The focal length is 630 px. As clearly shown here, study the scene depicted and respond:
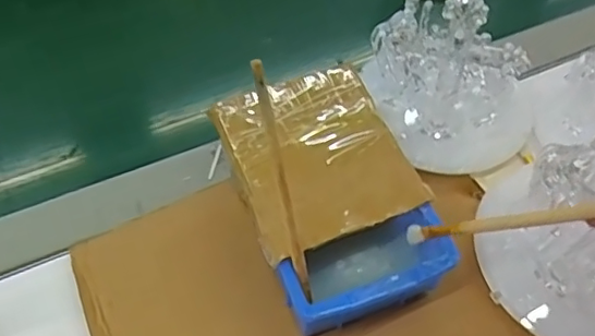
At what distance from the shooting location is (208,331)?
0.374 m

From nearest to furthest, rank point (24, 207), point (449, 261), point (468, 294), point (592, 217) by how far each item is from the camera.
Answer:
point (592, 217) < point (449, 261) < point (468, 294) < point (24, 207)

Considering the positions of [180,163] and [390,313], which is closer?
[390,313]

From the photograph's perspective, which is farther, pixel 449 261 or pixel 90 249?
pixel 90 249

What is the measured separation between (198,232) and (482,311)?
184 mm

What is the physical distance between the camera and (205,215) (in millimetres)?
419

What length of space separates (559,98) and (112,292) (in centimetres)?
34.6

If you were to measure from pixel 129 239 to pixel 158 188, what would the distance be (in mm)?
44

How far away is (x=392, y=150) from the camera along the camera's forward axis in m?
0.382

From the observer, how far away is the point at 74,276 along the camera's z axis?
38.3cm

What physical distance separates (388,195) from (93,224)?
0.639 feet

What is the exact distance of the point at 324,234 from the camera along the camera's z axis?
346mm

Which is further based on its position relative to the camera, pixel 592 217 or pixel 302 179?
pixel 302 179

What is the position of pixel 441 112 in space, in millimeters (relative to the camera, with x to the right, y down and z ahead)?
(99, -38, 433)

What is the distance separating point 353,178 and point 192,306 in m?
0.125

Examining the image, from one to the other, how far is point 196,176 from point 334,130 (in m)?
0.110

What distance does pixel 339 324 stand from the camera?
0.365 metres

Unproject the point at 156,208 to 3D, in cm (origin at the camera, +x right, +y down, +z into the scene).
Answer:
(-9.4, 2.7, 42.0)

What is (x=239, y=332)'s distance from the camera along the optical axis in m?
0.375

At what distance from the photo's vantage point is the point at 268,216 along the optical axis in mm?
350

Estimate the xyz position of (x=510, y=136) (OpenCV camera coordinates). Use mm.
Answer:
(154, -22, 455)

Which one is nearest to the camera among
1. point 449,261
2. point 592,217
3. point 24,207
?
point 592,217

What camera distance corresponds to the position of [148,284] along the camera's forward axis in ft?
1.269
